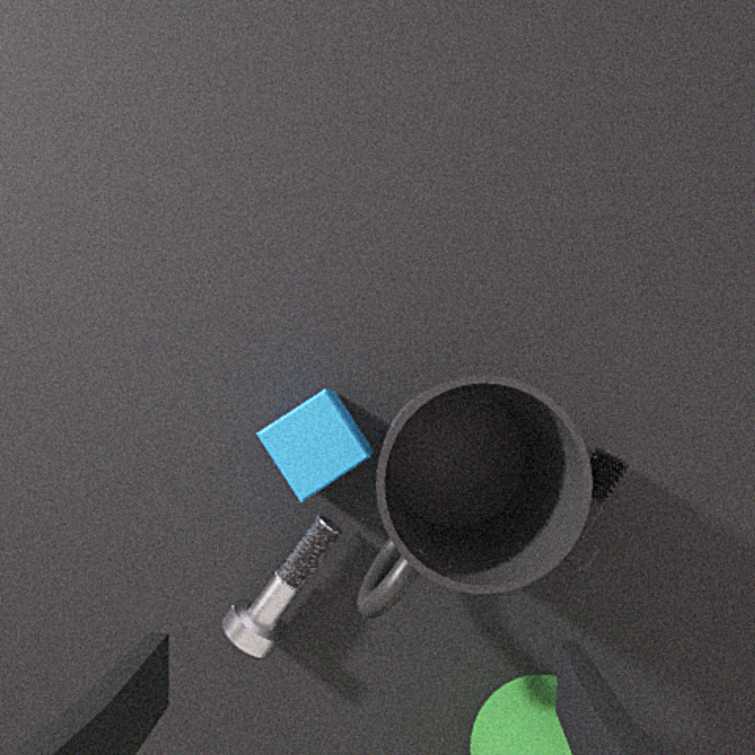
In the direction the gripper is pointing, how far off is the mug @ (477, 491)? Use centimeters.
16.7 centimeters

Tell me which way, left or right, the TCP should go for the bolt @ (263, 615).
left

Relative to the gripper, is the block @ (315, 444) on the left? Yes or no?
yes

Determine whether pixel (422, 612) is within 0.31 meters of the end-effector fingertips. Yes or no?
yes

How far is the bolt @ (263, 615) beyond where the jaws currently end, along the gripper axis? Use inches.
5.5 inches

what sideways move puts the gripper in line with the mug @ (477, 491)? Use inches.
1.8 inches right

